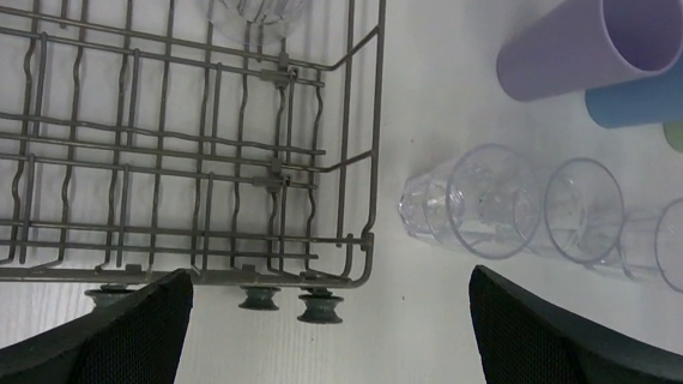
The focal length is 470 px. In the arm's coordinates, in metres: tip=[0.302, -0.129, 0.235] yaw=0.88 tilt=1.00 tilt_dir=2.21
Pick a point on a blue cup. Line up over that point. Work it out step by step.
Blue cup: at (675, 96)
Going straight down, the gripper lands at: (237, 266)
Error right in the image ~ 0.358 m
Error up in the image ~ 0.139 m
Image right, in the arm's axes = (cos(yaw), sin(yaw)) = (cos(0.88), sin(0.88)) = (0.637, 0.771)
Image up, in the arm's axes = (-sin(yaw), cos(yaw)) = (-0.771, 0.637)
Move = error right * image right + error up * image up = 0.358 * (0.637, 0.771) + 0.139 * (-0.771, 0.637) = (0.121, 0.365) m
Target = tip + move = (0.302, -0.129) + (0.121, 0.365) = (0.423, 0.236) m
Length of the move = sqrt(0.121**2 + 0.365**2) = 0.385 m
Lined up before moving (within 0.02 m)? 0.385 >= 0.02, so no
